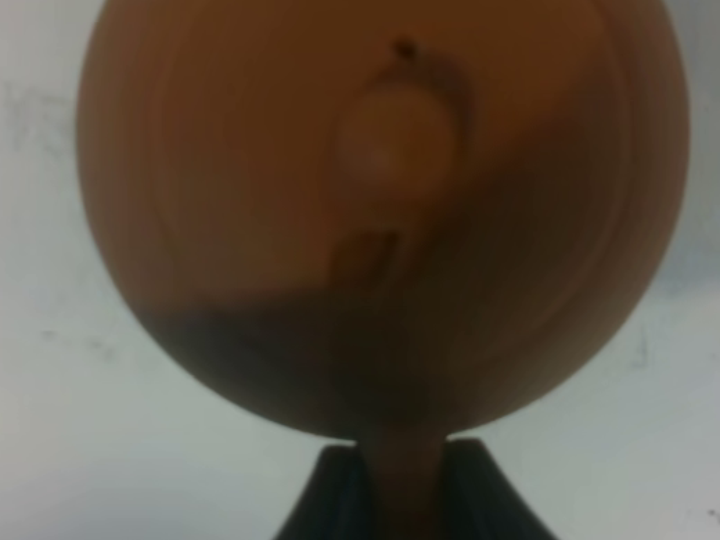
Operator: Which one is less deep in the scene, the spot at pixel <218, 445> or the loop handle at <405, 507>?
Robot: The loop handle at <405, 507> is closer to the camera.
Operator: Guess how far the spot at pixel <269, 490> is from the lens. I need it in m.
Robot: Somewhere near 0.216 m.
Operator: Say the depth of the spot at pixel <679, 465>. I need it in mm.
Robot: 203 mm from the camera.
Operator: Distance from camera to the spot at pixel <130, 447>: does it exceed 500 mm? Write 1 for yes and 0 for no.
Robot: 0
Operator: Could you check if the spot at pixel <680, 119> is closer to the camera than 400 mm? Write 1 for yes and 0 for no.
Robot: 1
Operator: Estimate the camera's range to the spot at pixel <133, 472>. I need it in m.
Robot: Estimated at 0.218 m.
